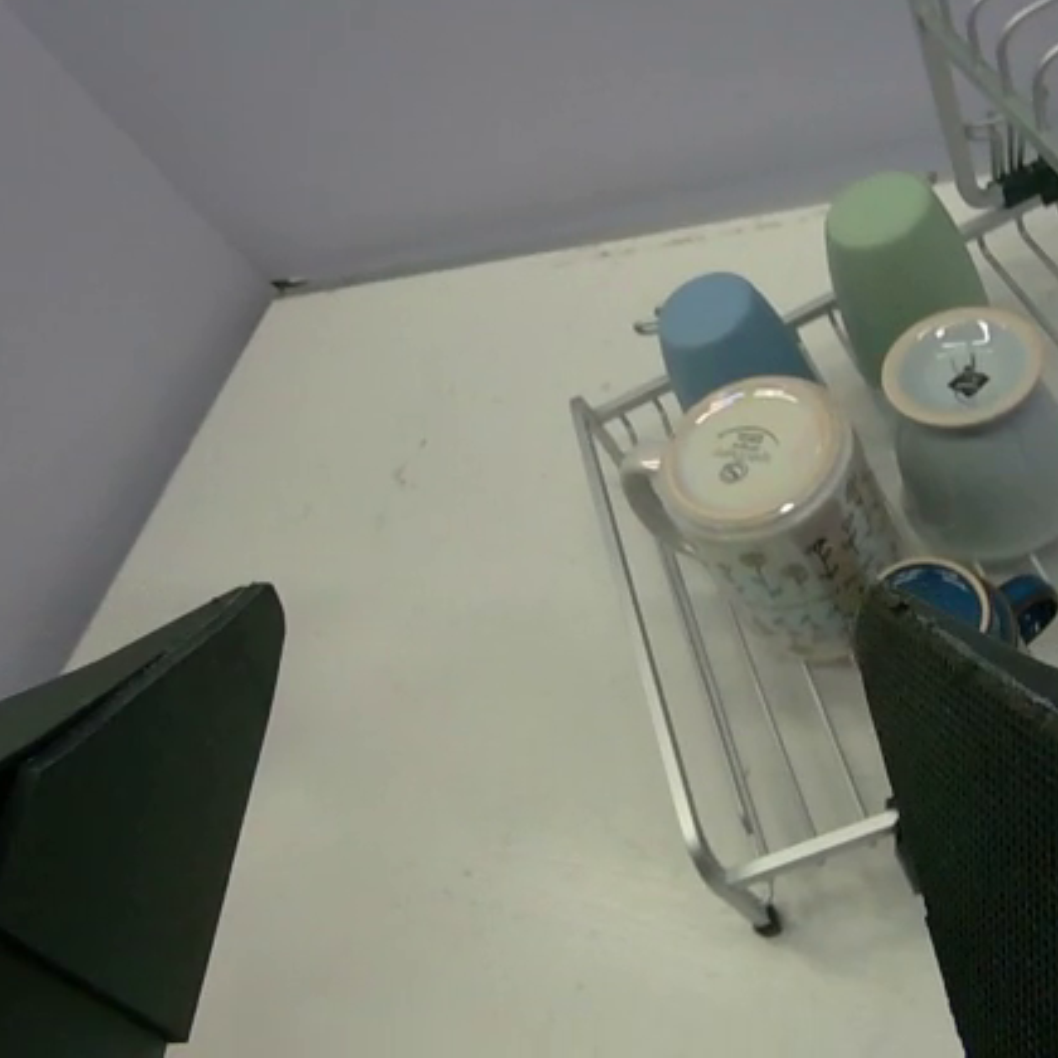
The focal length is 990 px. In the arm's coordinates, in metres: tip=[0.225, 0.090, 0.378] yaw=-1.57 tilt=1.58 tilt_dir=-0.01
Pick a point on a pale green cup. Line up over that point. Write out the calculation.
Pale green cup: pixel (895, 250)
Where the gripper would land: (1001, 1036)
Offset right in the image ≈ 0.060 m (measured in the arm's xy plane; from this camera angle, the point appears left of the landing spot)
Offset up in the image ≈ 0.303 m
Image right, in the arm's axes = (cos(yaw), sin(yaw)) = (cos(-1.57), sin(-1.57)) = (0.001, -1.000)
Image up, in the arm's axes = (-sin(yaw), cos(yaw)) = (1.000, 0.001)
Move = offset right × image right + offset up × image up = 0.060 × (0.001, -1.000) + 0.303 × (1.000, 0.001) = (0.303, -0.060) m
Goal = tip + move = (0.225, 0.090) + (0.303, -0.060) = (0.528, 0.030) m
Distance to move = √(0.303² + (-0.060)²) = 0.309 m
Lined up before the move (within 0.02 m)? 0.309 ≥ 0.02, so no
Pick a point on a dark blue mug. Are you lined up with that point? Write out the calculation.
Dark blue mug: pixel (950, 580)
Where the gripper would land: (1001, 1036)
Offset right in the image ≈ 0.039 m (measured in the arm's xy plane; from this camera angle, the point appears left of the landing spot)
Offset up in the image ≈ 0.134 m
Image right, in the arm's axes = (cos(yaw), sin(yaw)) = (cos(-1.57), sin(-1.57)) = (0.001, -1.000)
Image up, in the arm's axes = (-sin(yaw), cos(yaw)) = (1.000, 0.001)
Move = offset right × image right + offset up × image up = 0.039 × (0.001, -1.000) + 0.134 × (1.000, 0.001) = (0.134, -0.039) m
Goal = tip + move = (0.225, 0.090) + (0.134, -0.039) = (0.359, 0.051) m
Distance to move = √(0.134² + (-0.039)²) = 0.140 m
Lined up (within 0.02 m)? 0.140 ≥ 0.02, so no
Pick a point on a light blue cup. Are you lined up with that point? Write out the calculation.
Light blue cup: pixel (721, 333)
Where the gripper would land: (1001, 1036)
Offset right in the image ≈ -0.028 m
Offset up in the image ≈ 0.283 m
Image right, in the arm's axes = (cos(yaw), sin(yaw)) = (cos(-1.57), sin(-1.57)) = (0.001, -1.000)
Image up, in the arm's axes = (-sin(yaw), cos(yaw)) = (1.000, 0.001)
Move = offset right × image right + offset up × image up = -0.028 × (0.001, -1.000) + 0.283 × (1.000, 0.001) = (0.283, 0.028) m
Goal = tip + move = (0.225, 0.090) + (0.283, 0.028) = (0.508, 0.118) m
Distance to move = √(0.283² + 0.028²) = 0.284 m
Lined up (within 0.02 m)? 0.284 ≥ 0.02, so no
